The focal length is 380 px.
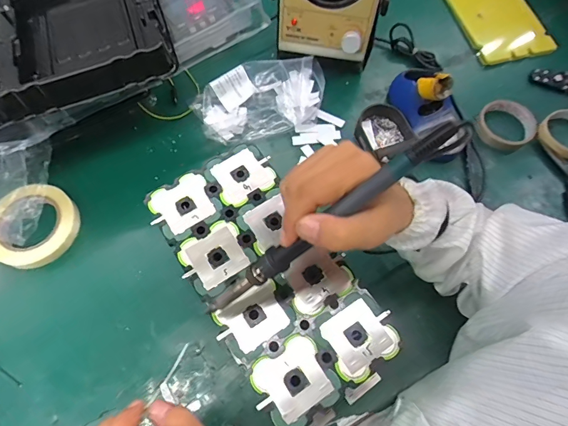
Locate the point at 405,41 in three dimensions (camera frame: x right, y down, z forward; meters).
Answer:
(0.204, -0.287, 0.641)

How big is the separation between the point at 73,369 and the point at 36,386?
0.143ft

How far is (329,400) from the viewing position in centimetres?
33.3

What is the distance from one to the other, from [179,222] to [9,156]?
0.718ft

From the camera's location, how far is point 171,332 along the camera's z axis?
0.48m

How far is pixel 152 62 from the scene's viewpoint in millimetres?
446

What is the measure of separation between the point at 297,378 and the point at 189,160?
37.1cm

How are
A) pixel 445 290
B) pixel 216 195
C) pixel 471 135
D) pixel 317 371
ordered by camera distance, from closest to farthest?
1. pixel 317 371
2. pixel 216 195
3. pixel 445 290
4. pixel 471 135

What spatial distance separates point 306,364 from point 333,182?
0.18 m

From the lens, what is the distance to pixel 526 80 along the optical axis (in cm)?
68.5

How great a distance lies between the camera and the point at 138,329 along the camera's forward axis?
488mm

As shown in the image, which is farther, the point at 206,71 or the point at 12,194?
the point at 206,71

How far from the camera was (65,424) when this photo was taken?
44.3 cm

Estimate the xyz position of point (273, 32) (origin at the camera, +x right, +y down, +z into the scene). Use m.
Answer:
(-0.017, -0.289, 0.615)

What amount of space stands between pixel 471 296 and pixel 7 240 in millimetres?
595

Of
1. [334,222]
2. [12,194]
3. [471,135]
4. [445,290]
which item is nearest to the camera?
[334,222]

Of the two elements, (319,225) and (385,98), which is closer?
(319,225)

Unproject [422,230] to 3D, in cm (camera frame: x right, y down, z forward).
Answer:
(11.9, 1.5, 32.8)

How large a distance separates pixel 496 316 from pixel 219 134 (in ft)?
1.47

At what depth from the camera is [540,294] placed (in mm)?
332

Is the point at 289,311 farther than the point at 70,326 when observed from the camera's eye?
No

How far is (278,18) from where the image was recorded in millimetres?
579

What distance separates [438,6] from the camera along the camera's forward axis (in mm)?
703
